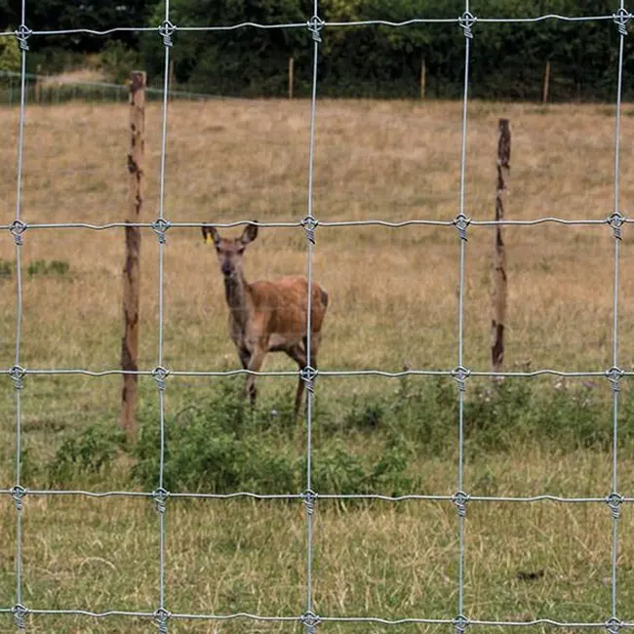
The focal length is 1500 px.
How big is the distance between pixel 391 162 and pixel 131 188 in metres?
19.8

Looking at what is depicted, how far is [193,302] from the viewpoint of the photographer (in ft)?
48.4

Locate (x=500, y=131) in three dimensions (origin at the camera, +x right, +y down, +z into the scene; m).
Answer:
(1.38, -1.40, 11.28)

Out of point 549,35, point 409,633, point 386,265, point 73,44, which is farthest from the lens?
point 73,44

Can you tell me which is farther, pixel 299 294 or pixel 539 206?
pixel 539 206

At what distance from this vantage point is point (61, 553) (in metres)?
6.39

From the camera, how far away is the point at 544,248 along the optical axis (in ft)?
66.3

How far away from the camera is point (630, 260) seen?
65.9 ft

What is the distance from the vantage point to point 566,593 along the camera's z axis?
19.3 feet

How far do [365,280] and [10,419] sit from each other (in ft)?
23.1

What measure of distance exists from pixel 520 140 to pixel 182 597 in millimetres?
25288

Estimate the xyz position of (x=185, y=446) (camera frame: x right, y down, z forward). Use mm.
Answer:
(-653, 643, 7465)

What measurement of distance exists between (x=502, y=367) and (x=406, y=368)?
2.04 meters

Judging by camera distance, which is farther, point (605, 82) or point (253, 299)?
point (605, 82)

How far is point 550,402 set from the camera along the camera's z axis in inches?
363

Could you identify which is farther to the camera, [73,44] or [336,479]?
[73,44]

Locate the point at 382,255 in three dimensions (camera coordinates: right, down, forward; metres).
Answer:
(0.85, -0.80, 19.45)

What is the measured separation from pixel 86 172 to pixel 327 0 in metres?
11.1

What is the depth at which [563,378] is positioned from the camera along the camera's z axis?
10594 millimetres

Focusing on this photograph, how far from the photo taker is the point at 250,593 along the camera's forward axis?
19.2 ft

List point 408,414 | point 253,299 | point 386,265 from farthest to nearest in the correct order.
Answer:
point 386,265 → point 253,299 → point 408,414

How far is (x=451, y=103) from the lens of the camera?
28.2m

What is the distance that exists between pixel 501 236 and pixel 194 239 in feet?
35.1
